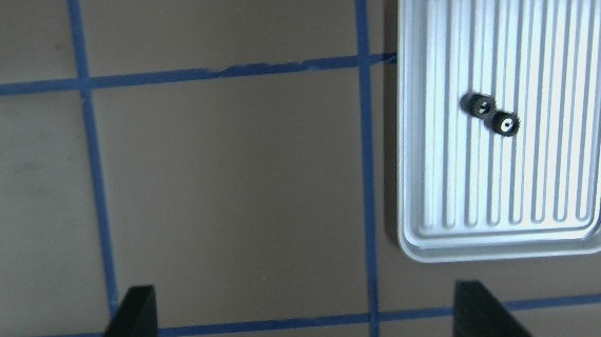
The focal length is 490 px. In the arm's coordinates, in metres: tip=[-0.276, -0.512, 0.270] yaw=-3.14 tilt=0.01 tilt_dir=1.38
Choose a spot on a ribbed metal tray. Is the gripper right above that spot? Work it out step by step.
Ribbed metal tray: at (506, 27)
Spot straight below the gripper: (280, 145)
Gap right in the picture ≈ 0.192 m
Gap up in the picture ≈ 0.098 m
Picture right, in the arm's axes = (cos(yaw), sin(yaw)) = (cos(-3.14), sin(-3.14)) = (-1.000, -0.002)
Picture up, in the arm's axes = (-sin(yaw), cos(yaw)) = (0.002, -1.000)
Move = gap right * picture right + gap up * picture up = 0.192 * (-1.000, -0.002) + 0.098 * (0.002, -1.000) = (-0.192, -0.098) m
New position = tip + move = (-0.276, -0.512) + (-0.192, -0.098) = (-0.468, -0.610) m
Distance to move = sqrt((-0.192)^2 + (-0.098)^2) = 0.216 m
Lined up (within 0.02 m)? 0.216 >= 0.02, so no
